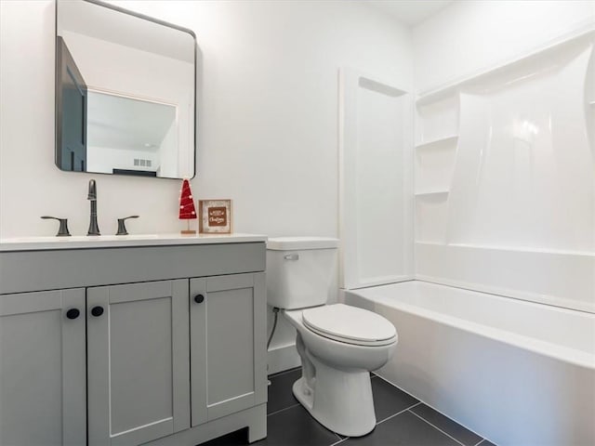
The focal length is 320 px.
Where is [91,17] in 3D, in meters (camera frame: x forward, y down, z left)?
(1.50, -0.96, 0.96)

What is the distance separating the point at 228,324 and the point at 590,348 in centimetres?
181

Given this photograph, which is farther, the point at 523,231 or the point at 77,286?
the point at 523,231

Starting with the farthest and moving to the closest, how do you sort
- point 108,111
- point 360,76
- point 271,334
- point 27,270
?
point 360,76 → point 271,334 → point 108,111 → point 27,270

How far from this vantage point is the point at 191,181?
1752mm

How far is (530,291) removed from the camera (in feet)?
6.37

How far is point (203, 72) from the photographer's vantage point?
5.85 feet

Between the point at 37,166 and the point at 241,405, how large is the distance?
135 centimetres

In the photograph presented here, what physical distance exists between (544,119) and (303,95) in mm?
1463

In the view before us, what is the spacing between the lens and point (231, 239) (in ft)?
4.41

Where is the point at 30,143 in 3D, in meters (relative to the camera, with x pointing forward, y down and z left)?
(1.39, -0.34, 1.15)

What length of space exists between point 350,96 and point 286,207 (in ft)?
3.15

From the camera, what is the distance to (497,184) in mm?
2137

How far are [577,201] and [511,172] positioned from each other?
15.4 inches

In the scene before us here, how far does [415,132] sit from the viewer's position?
269cm

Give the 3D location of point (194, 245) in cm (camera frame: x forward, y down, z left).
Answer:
(128, 9, 41)

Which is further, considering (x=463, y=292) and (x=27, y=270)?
(x=463, y=292)

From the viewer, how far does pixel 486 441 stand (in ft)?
4.59

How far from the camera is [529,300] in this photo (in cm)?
194

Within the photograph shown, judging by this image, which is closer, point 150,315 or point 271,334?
point 150,315

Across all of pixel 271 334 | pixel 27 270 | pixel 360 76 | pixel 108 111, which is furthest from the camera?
pixel 360 76

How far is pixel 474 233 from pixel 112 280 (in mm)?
2219

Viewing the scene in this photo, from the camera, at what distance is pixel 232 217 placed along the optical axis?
68.6 inches
